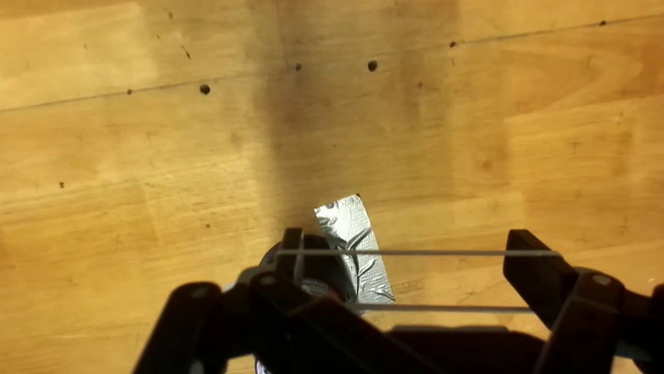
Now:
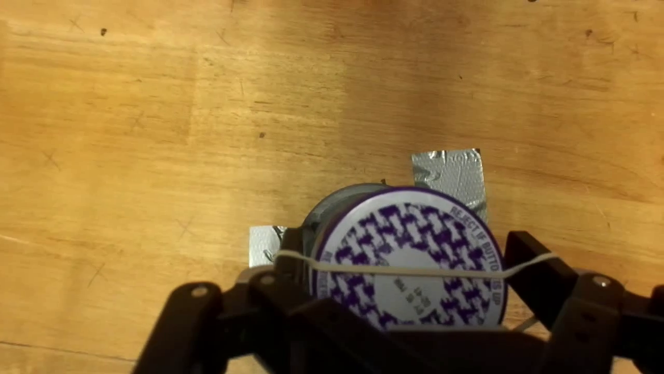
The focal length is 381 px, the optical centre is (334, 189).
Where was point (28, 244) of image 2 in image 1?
[84, 334]
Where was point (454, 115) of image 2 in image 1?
[336, 174]
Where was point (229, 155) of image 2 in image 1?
[190, 245]
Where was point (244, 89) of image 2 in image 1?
[182, 198]
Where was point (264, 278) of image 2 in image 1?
on the gripper
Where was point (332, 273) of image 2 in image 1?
moved
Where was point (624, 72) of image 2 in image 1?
[450, 109]
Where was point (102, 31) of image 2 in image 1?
[61, 184]
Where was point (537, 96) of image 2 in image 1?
[391, 144]
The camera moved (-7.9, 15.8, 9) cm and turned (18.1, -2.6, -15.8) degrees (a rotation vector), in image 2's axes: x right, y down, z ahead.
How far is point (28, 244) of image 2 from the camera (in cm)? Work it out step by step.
Match in image 1: (84, 334)
Lens distortion: small
Without the rotation = (84, 334) rotated by (-18.1, 2.6, 15.8) degrees = (21, 398)
Shift in y = 398 - 244 = 154 px
Pixels from centre = 398 - 189 = 209 px
Depth = (focal length × move down - pixels from centre × move ahead) / shift = (381 × 15.8 - 209 × 9) / 154 = (6019.8 - 1881) / 154 = 4138.8 / 154 = 26.9 cm
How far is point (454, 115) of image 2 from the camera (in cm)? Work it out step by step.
Match in image 1: (336, 174)
Lens distortion: small
Without the rotation = (336, 174) rotated by (-18.1, 2.6, 15.8) degrees = (341, 299)
Shift in y = 299 - 115 = 184 px
Pixels from centre = 299 - 189 = 110 px
Depth = (focal length × move down - pixels from centre × move ahead) / shift = (381 × 15.8 - 110 × 9) / 184 = (6019.8 - 990) / 184 = 5029.8 / 184 = 27.3 cm
